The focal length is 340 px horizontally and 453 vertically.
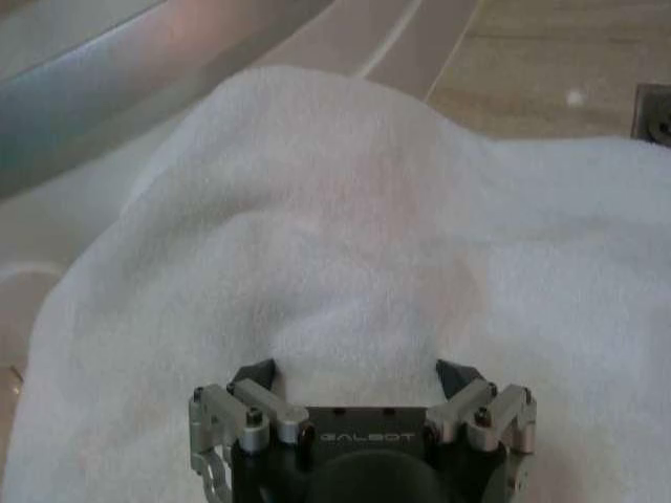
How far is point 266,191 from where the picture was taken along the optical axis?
0.217 metres

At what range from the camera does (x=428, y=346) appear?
7.52 inches

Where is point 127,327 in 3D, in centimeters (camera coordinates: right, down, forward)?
(-12.7, 3.1, 20.1)

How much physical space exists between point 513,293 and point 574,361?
4.0 cm

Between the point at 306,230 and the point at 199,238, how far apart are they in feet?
0.220

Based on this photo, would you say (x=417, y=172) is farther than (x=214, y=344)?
Yes

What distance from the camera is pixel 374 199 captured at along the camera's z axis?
0.228 meters

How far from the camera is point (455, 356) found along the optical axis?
193 millimetres

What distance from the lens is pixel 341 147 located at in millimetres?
230

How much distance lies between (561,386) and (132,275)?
0.812ft

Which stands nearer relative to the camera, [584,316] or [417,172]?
[584,316]

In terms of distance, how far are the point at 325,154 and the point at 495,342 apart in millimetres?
136

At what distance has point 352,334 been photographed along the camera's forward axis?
189 millimetres

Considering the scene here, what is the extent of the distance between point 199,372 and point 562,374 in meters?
0.199

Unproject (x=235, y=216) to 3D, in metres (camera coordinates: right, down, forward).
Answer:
(-0.067, -0.020, 0.215)

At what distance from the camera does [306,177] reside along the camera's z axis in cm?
22.2

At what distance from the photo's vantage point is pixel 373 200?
0.227m

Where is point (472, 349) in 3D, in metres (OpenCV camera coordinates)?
(0.076, 0.039, 0.195)

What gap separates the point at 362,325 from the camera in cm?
18.9

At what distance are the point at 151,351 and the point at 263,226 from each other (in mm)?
84

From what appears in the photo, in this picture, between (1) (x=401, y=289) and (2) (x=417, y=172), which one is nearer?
(1) (x=401, y=289)
